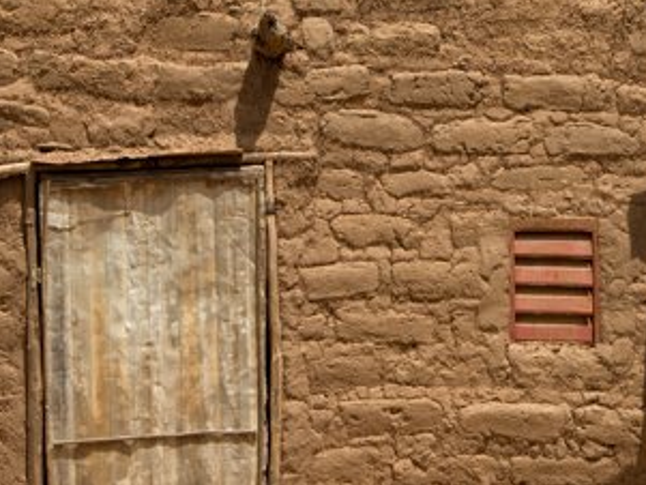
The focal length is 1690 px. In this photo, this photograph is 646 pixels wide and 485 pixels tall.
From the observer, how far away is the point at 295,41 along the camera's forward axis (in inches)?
296

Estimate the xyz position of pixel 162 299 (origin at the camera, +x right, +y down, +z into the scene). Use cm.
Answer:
(-69, 25, 747)

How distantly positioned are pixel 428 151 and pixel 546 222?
610 mm

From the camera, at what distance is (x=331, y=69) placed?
751 centimetres

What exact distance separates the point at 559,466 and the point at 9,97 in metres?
2.87

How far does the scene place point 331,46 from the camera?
752cm

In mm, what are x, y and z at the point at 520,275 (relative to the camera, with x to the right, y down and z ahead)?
(874, 147, 7460)

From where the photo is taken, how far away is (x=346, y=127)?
749cm

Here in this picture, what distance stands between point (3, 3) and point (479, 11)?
6.76 ft

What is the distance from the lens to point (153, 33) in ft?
24.7

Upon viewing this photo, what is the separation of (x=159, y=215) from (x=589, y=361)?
1.98m

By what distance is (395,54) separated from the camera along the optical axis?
296 inches

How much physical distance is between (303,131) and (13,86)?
125cm

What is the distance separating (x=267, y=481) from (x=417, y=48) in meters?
2.02

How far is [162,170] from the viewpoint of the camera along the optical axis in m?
7.49

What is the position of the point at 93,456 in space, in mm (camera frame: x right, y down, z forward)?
(-984, 924, 7444)

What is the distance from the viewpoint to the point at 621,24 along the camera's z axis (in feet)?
24.5

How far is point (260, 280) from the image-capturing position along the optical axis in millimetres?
7478
